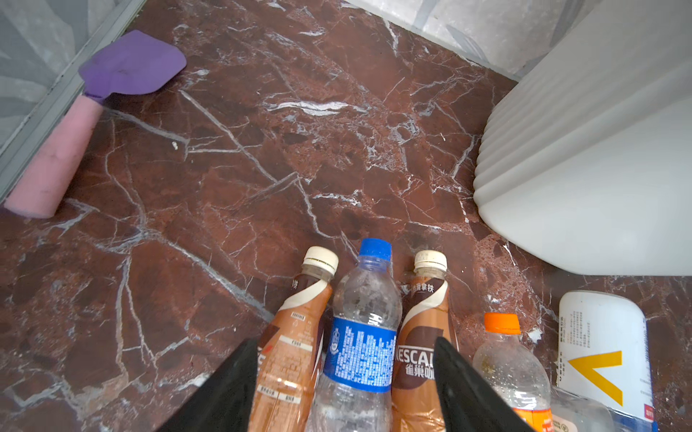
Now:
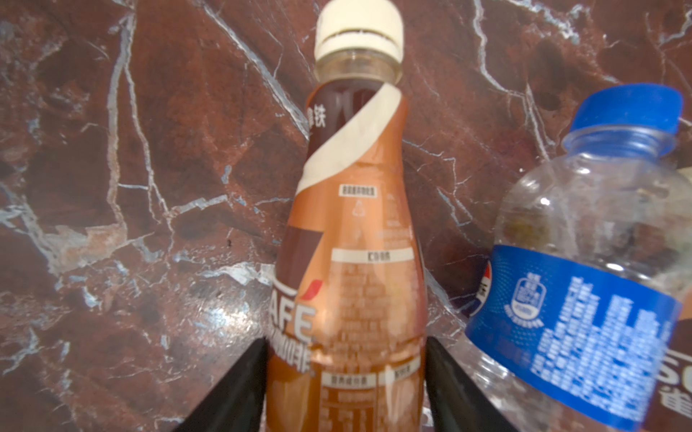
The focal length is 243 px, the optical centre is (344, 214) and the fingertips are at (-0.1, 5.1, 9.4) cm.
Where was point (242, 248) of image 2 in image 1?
[200, 365]
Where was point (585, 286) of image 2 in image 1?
[349, 329]
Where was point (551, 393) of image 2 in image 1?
[341, 382]
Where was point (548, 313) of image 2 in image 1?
[339, 345]
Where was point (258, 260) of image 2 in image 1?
[210, 369]
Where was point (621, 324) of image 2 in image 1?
[361, 343]
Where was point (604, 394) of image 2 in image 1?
[358, 376]
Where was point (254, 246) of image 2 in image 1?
[207, 361]
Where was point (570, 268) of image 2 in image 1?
[345, 322]
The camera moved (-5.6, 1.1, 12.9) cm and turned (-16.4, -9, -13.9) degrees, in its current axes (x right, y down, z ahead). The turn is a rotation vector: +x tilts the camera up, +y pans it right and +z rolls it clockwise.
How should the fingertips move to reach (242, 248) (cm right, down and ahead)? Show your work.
In image 1: (200, 365)
Lens distortion: small
Corrected for the turn = (200, 365) rotated by (16.4, 9, 13.9) degrees = (240, 247)
Parallax in x = 240 - 242 = -2 px, too small to triangulate
Depth by eye: about 11.7 cm
Right of the camera: about -5.0 cm
Down from the camera: about 1.5 cm
From the fingertips = (right, down, depth) - fingertips = (-5.0, 1.5, 11.7) - (-0.1, 5.1, 9.4) = (-4.9, -3.6, 2.3) cm
Would closing now pinch that exact spot? no
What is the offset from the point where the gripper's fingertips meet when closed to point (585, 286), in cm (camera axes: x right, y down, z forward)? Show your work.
In image 1: (349, 329)
Lens distortion: small
Corrected for the turn = (349, 329) rotated by (16.4, 9, 13.9) degrees = (368, 256)
Parallax in x = 368 - 585 = -217 px
Pixels from centre = 368 - 344 = 24 px
Depth = (focal length * move right - pixels from centre * move ahead) / parallax = (243 * (-5.6) - 24 * 12.9) / (-217) = (-1360.8 - 309.6) / (-217) = -1670.4 / (-217) = 7.7 cm
Right of the camera: about 7.7 cm
Down from the camera: about 2.1 cm
From the fingertips = (right, down, depth) - fingertips = (7.7, 2.1, 7.7) - (-0.1, 5.1, 9.4) = (7.8, -3.0, -1.7) cm
Would closing now pinch that exact spot? no
